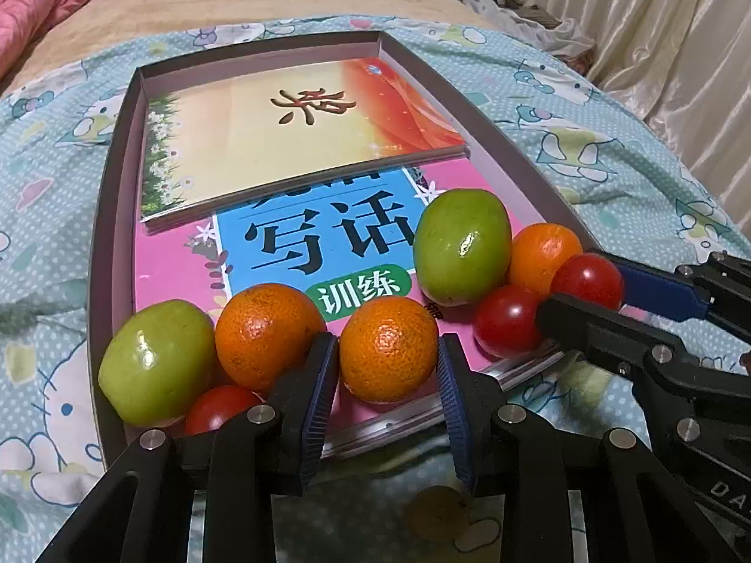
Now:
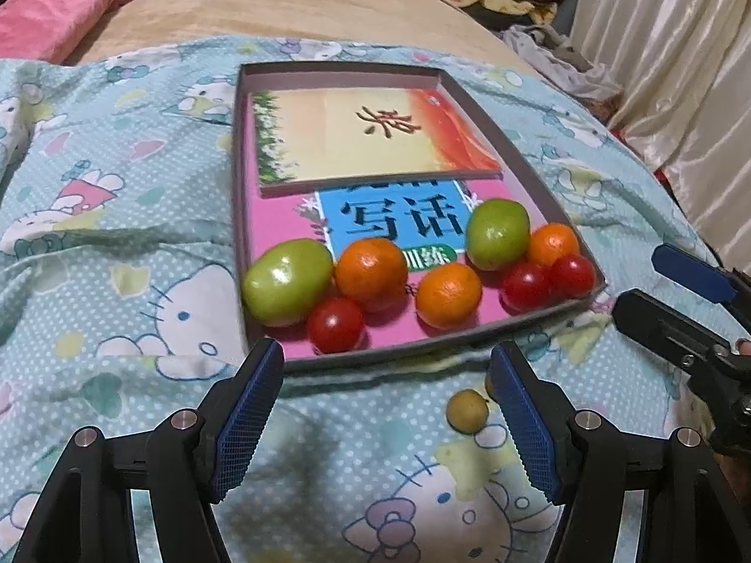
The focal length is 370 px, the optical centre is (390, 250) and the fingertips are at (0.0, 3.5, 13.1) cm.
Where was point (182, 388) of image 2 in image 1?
[64, 511]
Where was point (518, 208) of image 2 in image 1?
[490, 201]
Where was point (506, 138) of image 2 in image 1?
[471, 104]
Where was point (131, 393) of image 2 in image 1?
[28, 510]
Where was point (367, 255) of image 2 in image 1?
[254, 316]
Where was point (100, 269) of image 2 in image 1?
out of view
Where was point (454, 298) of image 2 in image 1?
[395, 356]
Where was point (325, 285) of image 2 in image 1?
[205, 366]
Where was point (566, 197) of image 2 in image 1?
[556, 169]
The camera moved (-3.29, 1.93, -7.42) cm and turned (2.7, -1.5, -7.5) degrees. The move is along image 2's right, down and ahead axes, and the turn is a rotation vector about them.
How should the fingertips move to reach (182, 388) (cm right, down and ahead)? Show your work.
In image 1: (64, 511)
Lens distortion: too large to triangulate
Estimated depth: about 13.9 cm
Right of the camera: about -9.4 cm
Down from the camera: about 6.3 cm
Offset = (right, down, depth) - fingertips = (-9.4, 6.3, 13.9) - (0.0, 3.5, 13.1) = (-9.4, 2.8, 0.8) cm
If I closed now, would that point be between the fingertips? no
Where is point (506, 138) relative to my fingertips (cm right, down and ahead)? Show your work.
In image 1: (471, 104)
Lens distortion: too large to triangulate
Estimated depth: about 31.0 cm
Right of the camera: about 10.4 cm
Down from the camera: about -10.0 cm
Offset = (right, down, depth) - fingertips = (10.4, -10.0, 31.0) - (0.0, 3.5, 13.1) = (10.4, -13.5, 17.9) cm
If I closed now, would that point be between the fingertips? no
